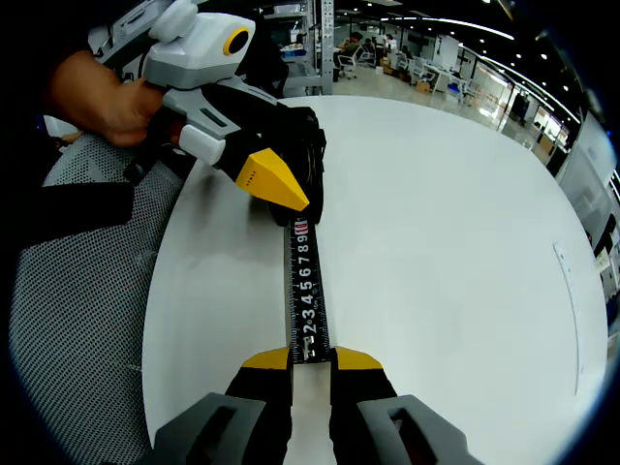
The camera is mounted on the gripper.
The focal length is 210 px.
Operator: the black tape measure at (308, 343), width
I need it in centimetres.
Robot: 2.3
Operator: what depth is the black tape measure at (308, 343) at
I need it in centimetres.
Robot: 10.8
